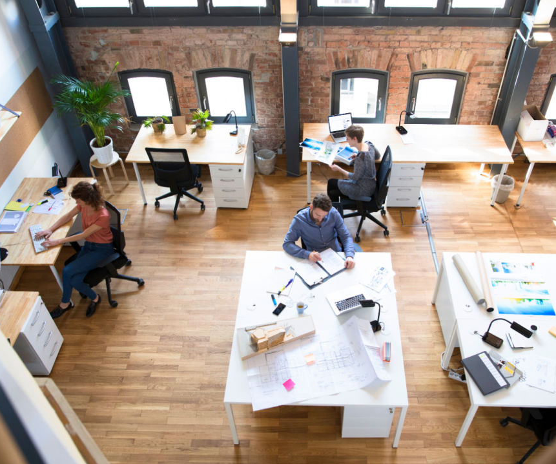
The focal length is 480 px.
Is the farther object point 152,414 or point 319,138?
point 319,138

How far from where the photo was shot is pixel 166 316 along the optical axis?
5212mm

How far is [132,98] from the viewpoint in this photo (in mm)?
7187

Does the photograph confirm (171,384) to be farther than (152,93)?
No

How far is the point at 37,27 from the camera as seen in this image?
6.06 metres

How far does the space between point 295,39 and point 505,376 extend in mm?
4399

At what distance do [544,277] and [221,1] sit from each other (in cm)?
505

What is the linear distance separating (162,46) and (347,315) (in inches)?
183

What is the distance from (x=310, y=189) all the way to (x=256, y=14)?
244 centimetres

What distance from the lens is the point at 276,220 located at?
6381 mm

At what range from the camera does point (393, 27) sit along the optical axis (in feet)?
20.4

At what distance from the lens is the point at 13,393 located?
1.02 feet

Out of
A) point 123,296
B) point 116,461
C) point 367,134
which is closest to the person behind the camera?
point 116,461

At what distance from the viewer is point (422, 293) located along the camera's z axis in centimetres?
532

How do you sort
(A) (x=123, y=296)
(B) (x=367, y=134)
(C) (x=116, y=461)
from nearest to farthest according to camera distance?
(C) (x=116, y=461) < (A) (x=123, y=296) < (B) (x=367, y=134)

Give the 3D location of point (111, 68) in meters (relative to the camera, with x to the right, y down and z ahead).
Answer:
(-2.37, -2.33, 6.77)

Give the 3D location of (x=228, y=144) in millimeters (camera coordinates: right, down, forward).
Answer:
(-664, -1184, 6449)

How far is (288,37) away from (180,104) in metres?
2.09

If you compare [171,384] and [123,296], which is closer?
[171,384]

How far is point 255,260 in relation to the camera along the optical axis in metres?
4.60

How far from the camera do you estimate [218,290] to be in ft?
17.9

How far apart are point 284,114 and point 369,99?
133 centimetres

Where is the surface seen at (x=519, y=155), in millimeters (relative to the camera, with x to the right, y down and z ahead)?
(3610, -1145, 7154)
